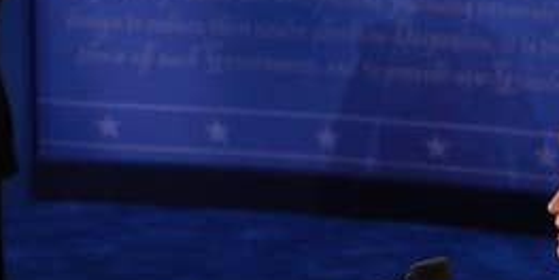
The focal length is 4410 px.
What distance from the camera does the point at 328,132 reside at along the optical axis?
17791 mm

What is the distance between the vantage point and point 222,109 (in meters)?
18.0

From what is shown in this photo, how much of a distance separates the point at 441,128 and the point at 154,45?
138cm

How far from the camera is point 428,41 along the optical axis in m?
17.3

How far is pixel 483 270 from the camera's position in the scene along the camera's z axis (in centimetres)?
1606

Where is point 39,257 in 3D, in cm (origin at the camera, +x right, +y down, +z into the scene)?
(-89, 44, 1629)

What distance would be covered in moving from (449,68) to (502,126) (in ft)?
1.03

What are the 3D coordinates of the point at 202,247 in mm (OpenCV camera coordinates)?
(-290, 407, 16728)

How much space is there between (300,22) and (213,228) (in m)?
0.94

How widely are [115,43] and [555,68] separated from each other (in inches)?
85.5

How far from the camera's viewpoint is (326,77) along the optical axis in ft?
58.1

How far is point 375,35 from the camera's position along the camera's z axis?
1746 cm

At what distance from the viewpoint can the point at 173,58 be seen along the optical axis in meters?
18.1

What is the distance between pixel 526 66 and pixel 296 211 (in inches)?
57.1

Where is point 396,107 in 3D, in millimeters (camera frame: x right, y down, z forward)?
(464, -131, 17517)

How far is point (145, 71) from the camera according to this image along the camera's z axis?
59.6 ft

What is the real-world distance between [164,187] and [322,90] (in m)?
0.91

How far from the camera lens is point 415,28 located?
17.3 m
